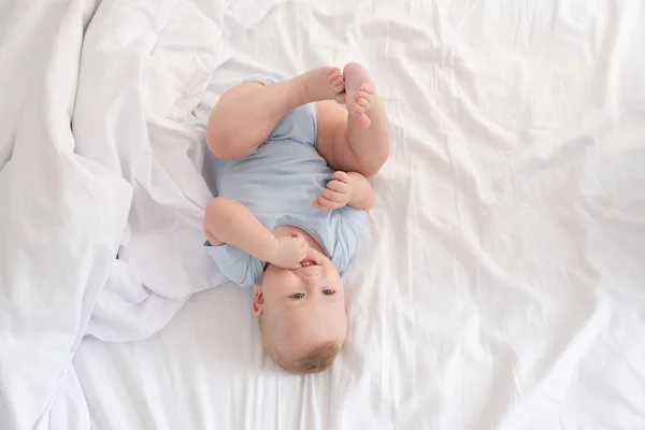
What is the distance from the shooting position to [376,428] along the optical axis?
81 centimetres

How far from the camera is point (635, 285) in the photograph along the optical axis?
88cm

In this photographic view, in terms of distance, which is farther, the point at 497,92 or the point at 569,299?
the point at 497,92

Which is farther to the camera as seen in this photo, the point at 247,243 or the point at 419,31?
the point at 419,31

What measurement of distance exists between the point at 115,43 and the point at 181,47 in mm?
127

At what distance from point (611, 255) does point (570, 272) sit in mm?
67

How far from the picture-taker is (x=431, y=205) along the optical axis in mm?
994

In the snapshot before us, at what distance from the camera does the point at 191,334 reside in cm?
90

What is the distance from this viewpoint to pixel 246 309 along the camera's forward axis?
94 cm

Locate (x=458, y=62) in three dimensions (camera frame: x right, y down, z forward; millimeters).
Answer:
(251, -280, 1117)

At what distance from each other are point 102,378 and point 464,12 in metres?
0.92

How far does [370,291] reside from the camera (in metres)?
0.93

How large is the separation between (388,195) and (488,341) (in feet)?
0.96

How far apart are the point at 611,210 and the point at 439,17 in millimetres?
492

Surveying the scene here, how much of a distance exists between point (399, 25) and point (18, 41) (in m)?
0.67

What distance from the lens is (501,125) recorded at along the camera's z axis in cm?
106

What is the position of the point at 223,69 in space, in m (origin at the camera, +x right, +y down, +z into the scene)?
(-0.19, -0.27, 1.13)

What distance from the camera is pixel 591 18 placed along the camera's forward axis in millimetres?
1147

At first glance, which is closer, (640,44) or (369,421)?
(369,421)

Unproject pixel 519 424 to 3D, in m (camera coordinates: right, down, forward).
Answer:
(0.26, 0.27, 0.79)

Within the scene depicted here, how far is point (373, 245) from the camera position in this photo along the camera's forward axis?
3.20 ft
